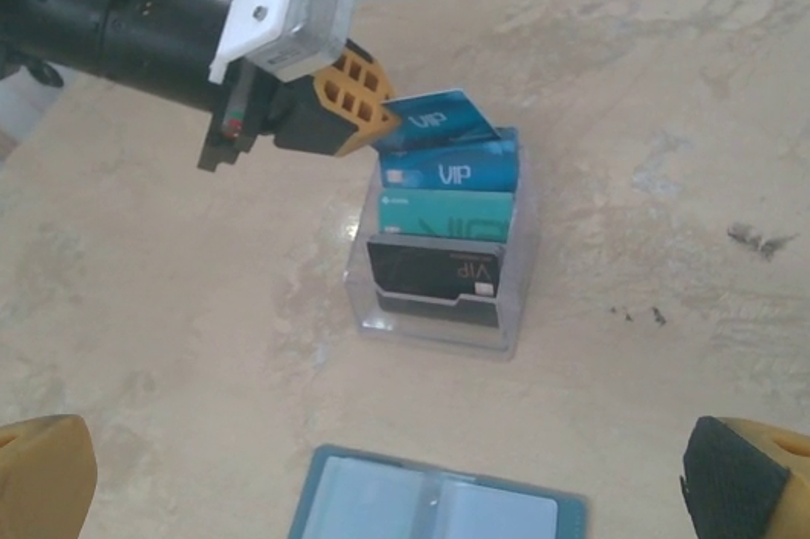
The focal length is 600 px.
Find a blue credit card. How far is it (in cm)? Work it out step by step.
Position in the image: (483, 165)
Opposite edges: (379, 159), (518, 159)
Span in pixels = 518 - 379 = 139 px
Real span ~ 9.4 cm
Distance = focal length * real span / span in pixels = 600 * 9.4 / 139 = 40.6 cm
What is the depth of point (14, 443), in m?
0.080
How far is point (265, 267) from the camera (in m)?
0.477
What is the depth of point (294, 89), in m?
0.297
